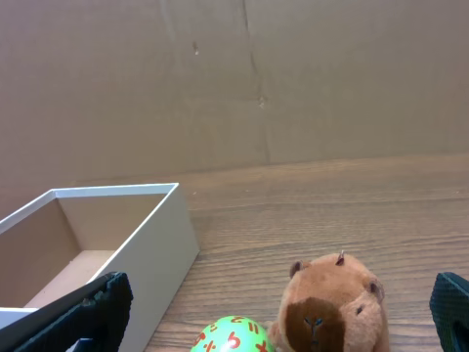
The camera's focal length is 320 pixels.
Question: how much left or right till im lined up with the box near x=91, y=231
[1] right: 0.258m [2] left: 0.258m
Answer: 2

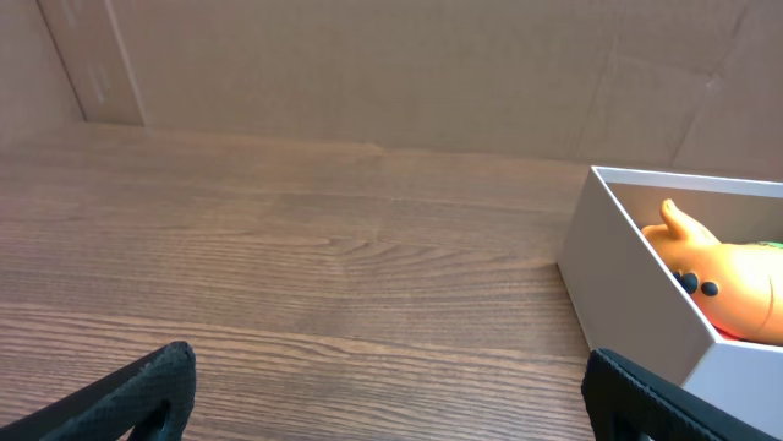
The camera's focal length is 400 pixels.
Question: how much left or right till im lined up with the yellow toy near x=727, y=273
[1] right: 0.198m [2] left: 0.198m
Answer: 1

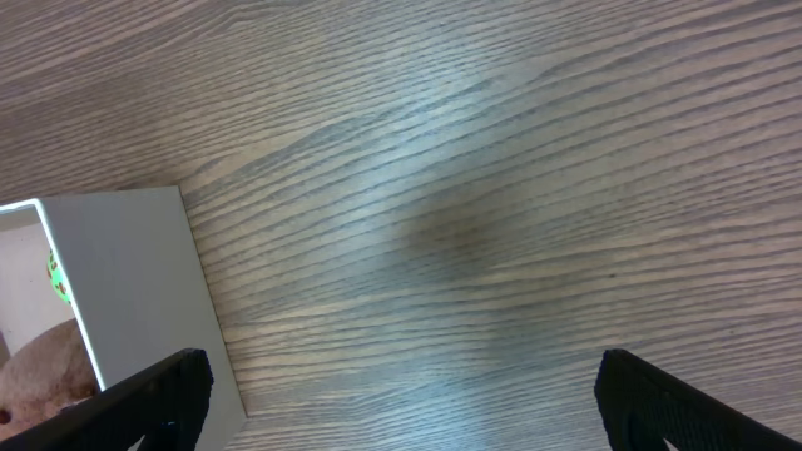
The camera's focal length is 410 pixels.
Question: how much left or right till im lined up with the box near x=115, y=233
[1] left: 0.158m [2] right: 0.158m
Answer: 1

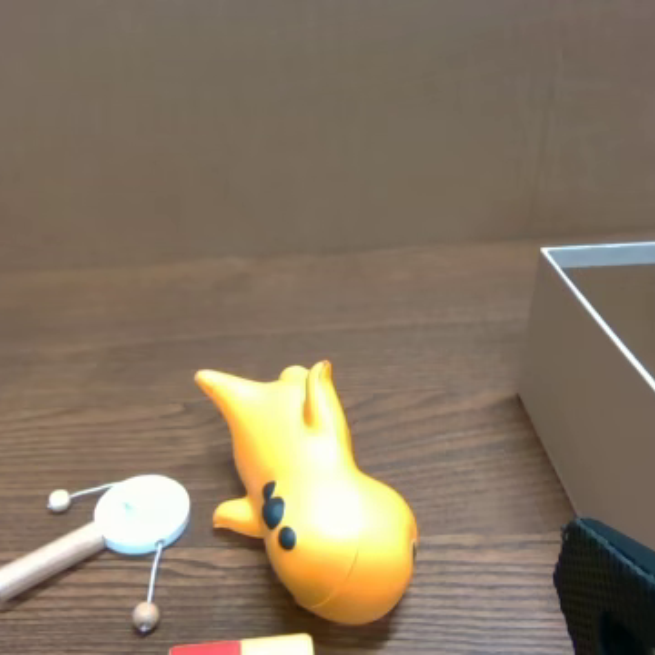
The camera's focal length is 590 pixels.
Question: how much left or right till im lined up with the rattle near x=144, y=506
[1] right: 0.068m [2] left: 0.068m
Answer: 2

